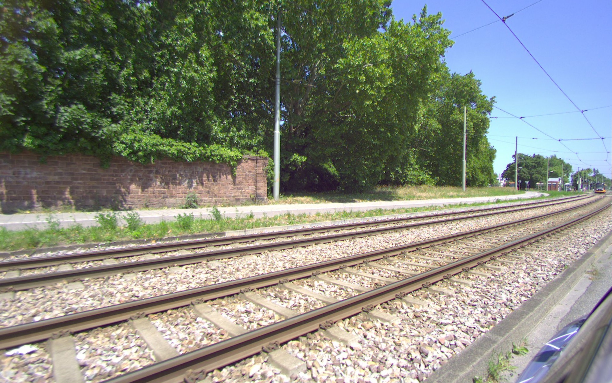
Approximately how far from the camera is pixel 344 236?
781 centimetres

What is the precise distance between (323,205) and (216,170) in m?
5.72

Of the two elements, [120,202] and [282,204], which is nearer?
[120,202]

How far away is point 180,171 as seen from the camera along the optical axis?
529 inches

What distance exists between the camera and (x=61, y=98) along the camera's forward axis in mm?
11223

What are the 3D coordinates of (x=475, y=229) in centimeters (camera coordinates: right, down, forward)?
(506, 117, 924)

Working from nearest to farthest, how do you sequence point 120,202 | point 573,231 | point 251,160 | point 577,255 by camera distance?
1. point 577,255
2. point 573,231
3. point 120,202
4. point 251,160

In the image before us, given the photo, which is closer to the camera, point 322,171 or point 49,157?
point 49,157

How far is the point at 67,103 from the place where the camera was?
11221 millimetres

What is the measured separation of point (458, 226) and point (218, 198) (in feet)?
32.4

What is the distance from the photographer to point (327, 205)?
53.2 feet

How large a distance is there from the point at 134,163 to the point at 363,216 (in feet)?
30.2

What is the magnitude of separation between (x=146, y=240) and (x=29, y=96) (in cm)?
694

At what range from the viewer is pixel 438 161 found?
141 feet

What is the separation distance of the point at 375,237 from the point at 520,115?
728 inches

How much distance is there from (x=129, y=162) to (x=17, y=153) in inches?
128

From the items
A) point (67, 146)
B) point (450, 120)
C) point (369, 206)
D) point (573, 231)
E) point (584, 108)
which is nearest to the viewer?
point (573, 231)

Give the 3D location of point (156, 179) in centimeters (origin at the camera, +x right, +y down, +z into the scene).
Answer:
(-592, -34, 1284)

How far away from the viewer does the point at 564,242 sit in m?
7.76

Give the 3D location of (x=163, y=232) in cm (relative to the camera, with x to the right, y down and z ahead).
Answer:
(-336, 104, 768)

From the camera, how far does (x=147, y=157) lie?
12.4 m

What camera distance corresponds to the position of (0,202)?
32.9ft

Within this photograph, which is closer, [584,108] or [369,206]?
[369,206]
